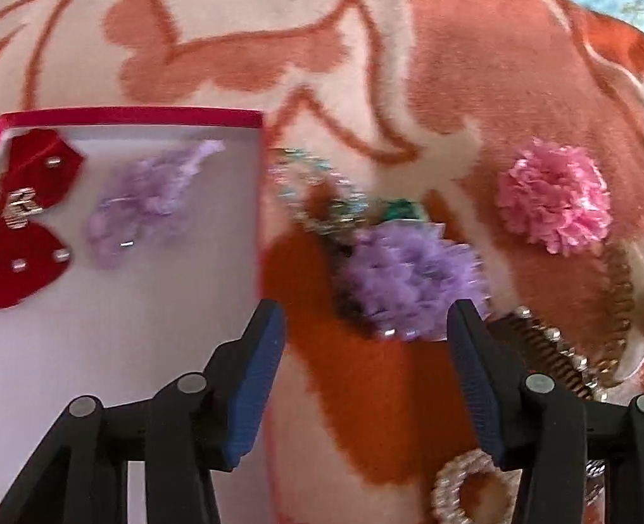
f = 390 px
> Compare the depth of the spot at pixel 333,64 and the spot at pixel 84,226. Which is farther? Answer in a sentence.
Given the spot at pixel 333,64 and the spot at pixel 84,226, the farther one from the lens is the spot at pixel 333,64.
> closest to cam between the spot at pixel 553,185 and the spot at pixel 403,472? Answer in a sentence.
Depth-wise, of the spot at pixel 553,185 and the spot at pixel 403,472, the nearer is the spot at pixel 403,472.
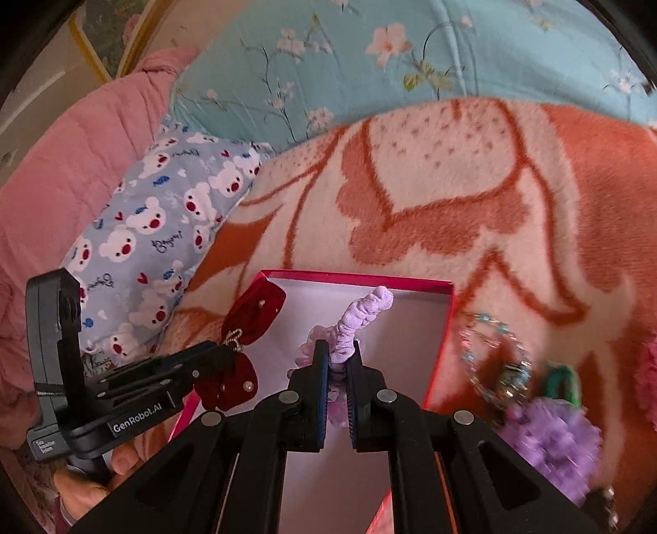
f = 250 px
> Compare the depth of the spot at pixel 236,81 and the spot at pixel 495,416. Which is farther? Answer in a sentence.
Given the spot at pixel 236,81 and the spot at pixel 495,416, the farther one from the lens is the spot at pixel 236,81.
> closest to cam between the spot at pixel 284,490 and the spot at pixel 379,401? Answer in a sentence.
Depth-wise, of the spot at pixel 284,490 and the spot at pixel 379,401, the nearer is the spot at pixel 379,401.
